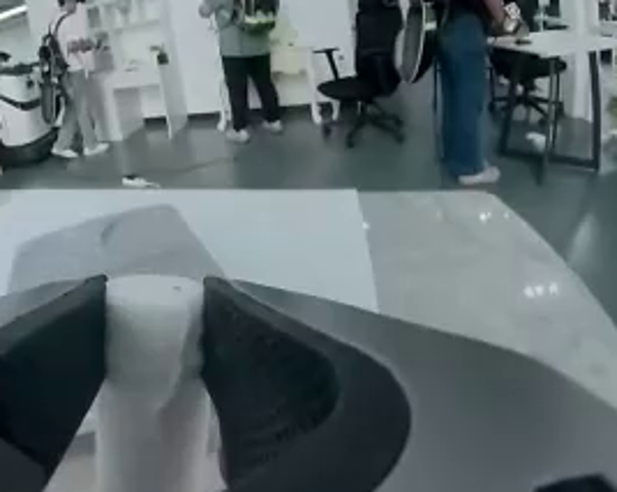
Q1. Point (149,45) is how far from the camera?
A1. 10.9 feet.

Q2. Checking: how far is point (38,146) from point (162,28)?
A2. 6.7 feet.

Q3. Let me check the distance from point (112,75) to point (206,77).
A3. 3.8 feet.

